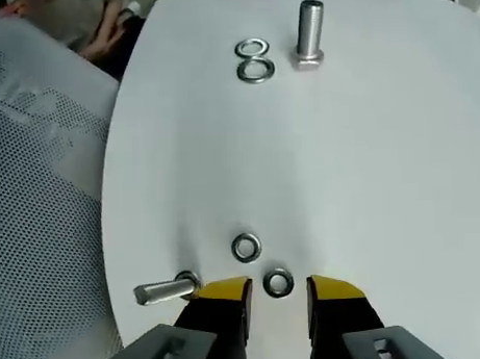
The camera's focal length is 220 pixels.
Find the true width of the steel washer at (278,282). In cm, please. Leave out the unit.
1.8

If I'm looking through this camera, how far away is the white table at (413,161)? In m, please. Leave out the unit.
0.149

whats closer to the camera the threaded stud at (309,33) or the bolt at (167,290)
bolt

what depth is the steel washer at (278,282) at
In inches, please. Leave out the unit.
5.0

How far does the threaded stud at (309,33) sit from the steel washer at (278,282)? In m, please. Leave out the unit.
0.186

